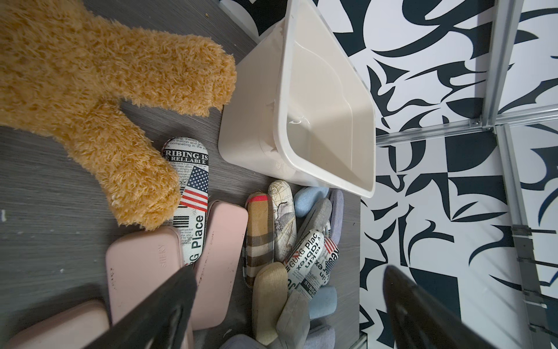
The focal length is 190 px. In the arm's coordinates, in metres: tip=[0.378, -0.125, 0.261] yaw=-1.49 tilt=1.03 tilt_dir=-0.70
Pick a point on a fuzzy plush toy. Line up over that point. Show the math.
Fuzzy plush toy: at (90, 75)
Spot straight below the gripper: (153, 239)
Gap right in the picture ≈ -0.072 m
Gap up in the picture ≈ 0.137 m
Picture right, in the arm's axes = (cos(yaw), sin(yaw)) = (cos(-1.49), sin(-1.49)) = (0.081, -0.997)
Picture up, in the arm's axes = (-sin(yaw), cos(yaw)) = (0.997, 0.081)
Move = gap right × picture right + gap up × picture up = -0.072 × (0.081, -0.997) + 0.137 × (0.997, 0.081) = (0.131, 0.083) m
New position = tip + move = (0.378, -0.125) + (0.131, 0.083) = (0.509, -0.042) m
Distance to move = √(0.131² + 0.083²) = 0.155 m
Already lined up (within 0.02 m)? 0.155 ≥ 0.02, so no
